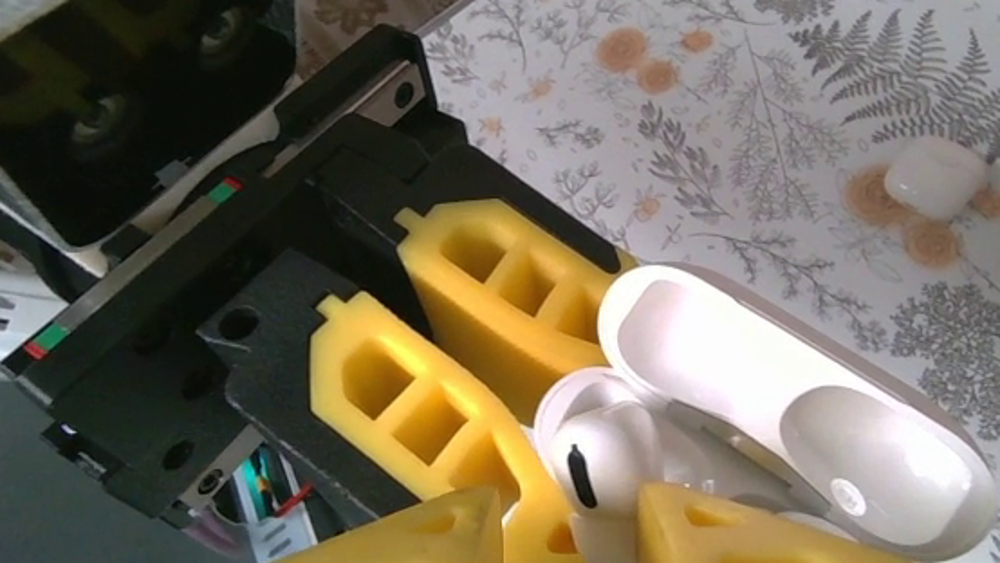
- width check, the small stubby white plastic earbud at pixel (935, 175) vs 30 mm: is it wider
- Yep
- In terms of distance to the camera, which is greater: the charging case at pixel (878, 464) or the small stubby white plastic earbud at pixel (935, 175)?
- It's the small stubby white plastic earbud.
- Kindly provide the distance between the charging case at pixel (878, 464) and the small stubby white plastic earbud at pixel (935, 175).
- Close to 345 mm.
